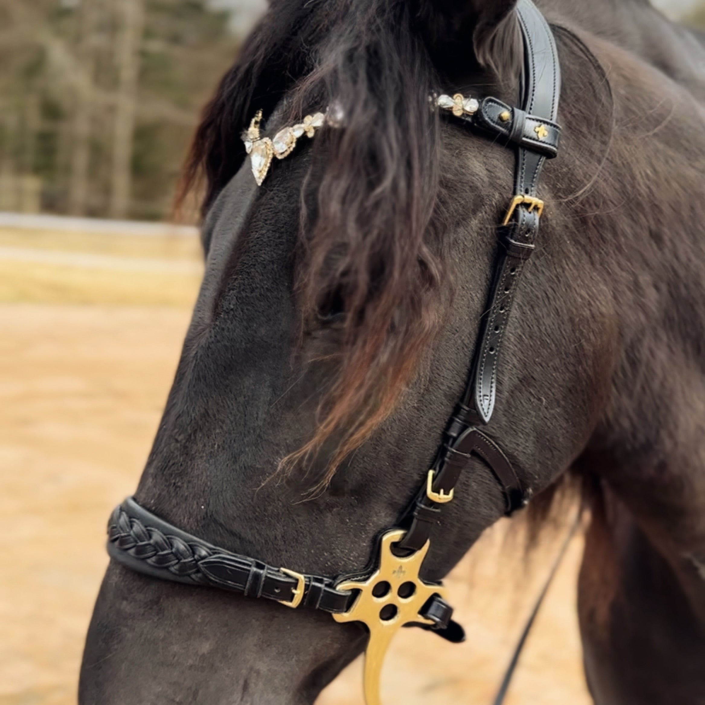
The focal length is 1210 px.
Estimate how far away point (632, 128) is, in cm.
95.8
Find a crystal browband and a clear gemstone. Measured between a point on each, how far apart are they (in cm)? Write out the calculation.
Crystal browband: pixel (451, 104), depth ≈ 84.2 cm
Clear gemstone: pixel (261, 159), depth ≈ 85.7 cm
Offset in the image plane ≈ 13.8 cm
Depth offset = 85.7 - 84.2 = 1.5 cm
Distance = √(offset in the image plane² + depth offset²) = √(13.8² + 1.5²) = 13.9 cm
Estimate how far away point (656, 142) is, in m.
0.972
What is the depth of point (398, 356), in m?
0.805
